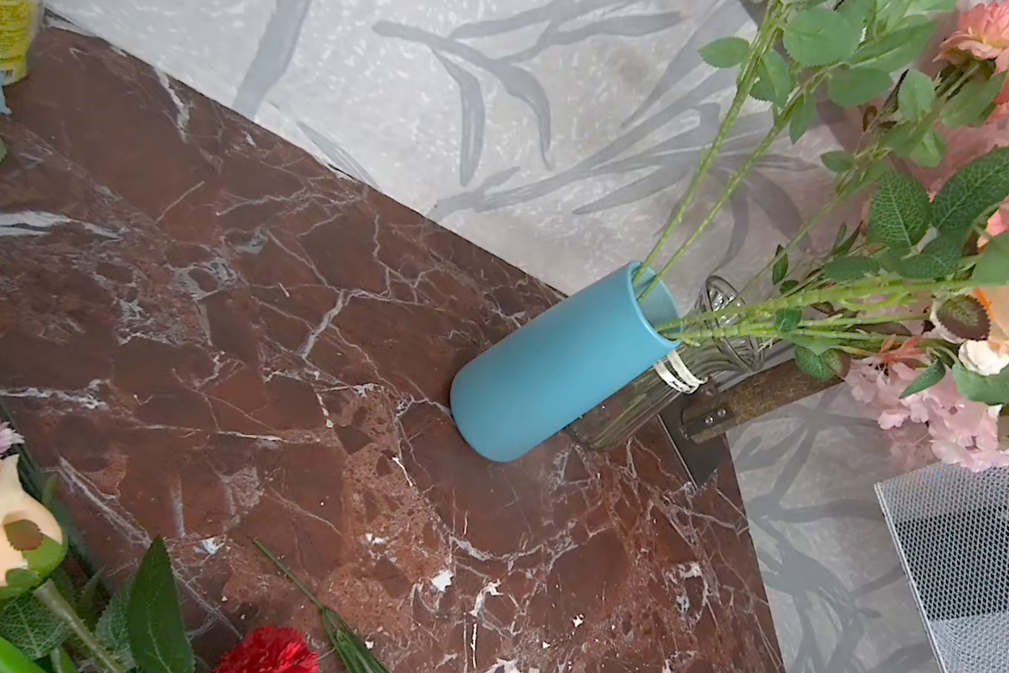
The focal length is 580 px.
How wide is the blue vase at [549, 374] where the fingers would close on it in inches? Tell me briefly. Side to side, the width of the blue vase at [549, 374] is about 3.3 in.
